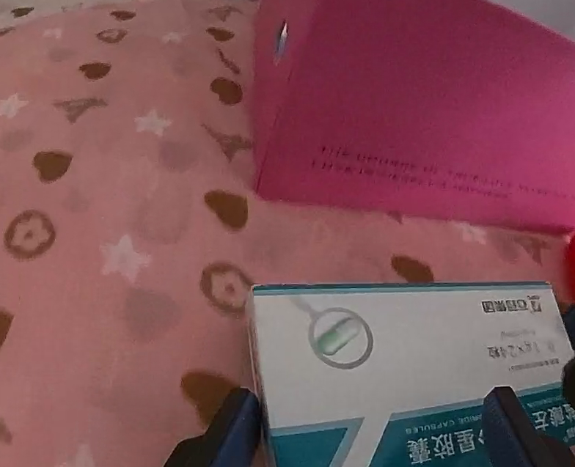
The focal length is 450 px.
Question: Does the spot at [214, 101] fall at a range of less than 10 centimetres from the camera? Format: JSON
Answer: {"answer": false}

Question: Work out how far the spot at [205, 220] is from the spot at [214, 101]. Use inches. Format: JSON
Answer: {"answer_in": 3.1}

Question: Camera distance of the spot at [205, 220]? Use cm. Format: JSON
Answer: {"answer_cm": 17.3}

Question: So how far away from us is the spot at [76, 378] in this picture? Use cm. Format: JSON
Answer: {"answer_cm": 12.2}

